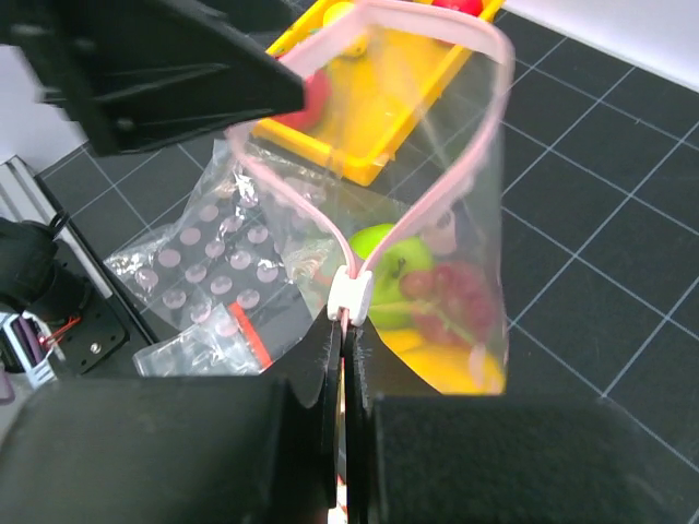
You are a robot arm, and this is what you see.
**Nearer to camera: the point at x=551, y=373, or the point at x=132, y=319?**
point at x=551, y=373

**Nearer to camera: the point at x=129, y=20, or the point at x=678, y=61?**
point at x=129, y=20

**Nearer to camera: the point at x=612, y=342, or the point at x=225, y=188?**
point at x=612, y=342

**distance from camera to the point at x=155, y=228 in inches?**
22.3

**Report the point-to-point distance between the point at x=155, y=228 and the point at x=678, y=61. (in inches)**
28.4

